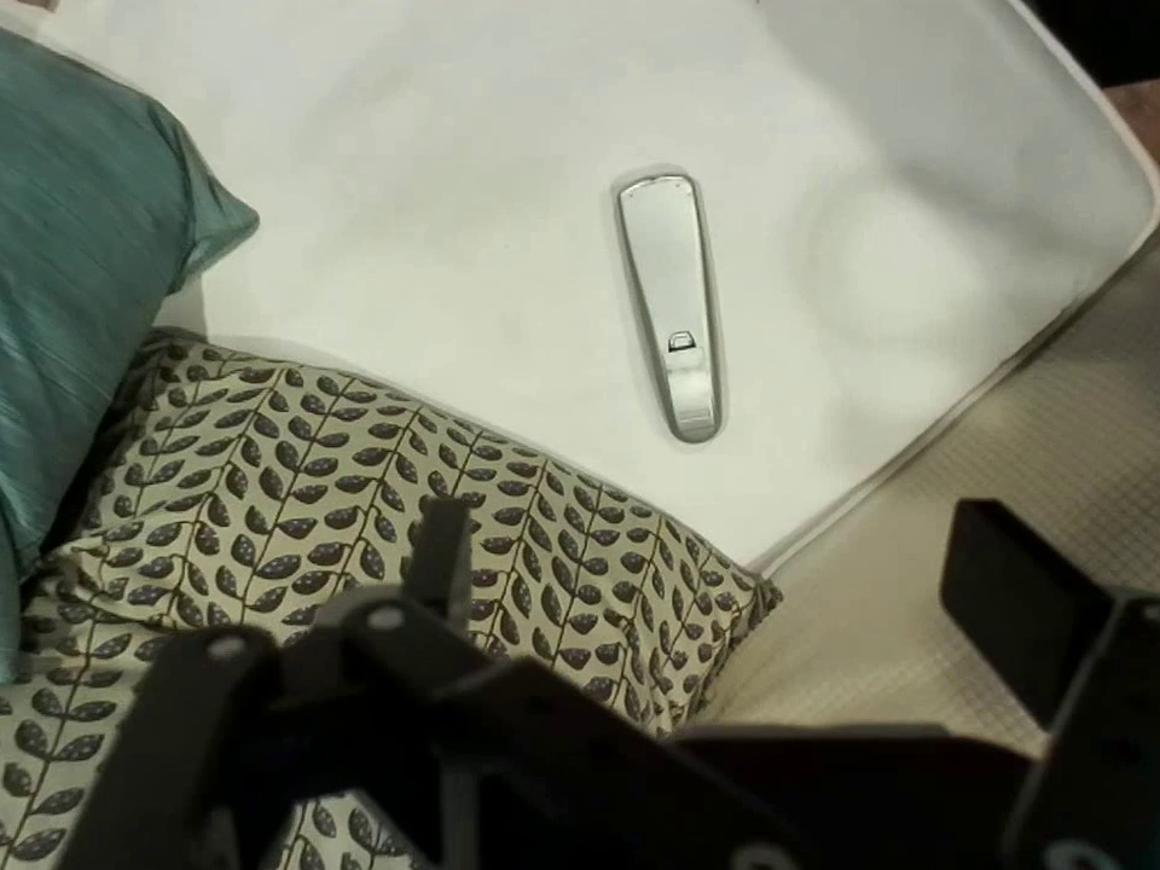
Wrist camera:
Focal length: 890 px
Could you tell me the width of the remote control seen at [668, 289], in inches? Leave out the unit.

1.8

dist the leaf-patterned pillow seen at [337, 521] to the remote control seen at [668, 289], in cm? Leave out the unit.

24.0

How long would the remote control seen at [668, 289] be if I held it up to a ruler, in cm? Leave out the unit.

16.7

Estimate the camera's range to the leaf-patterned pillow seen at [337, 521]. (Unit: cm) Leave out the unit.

49.3

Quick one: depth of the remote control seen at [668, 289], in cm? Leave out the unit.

54.1

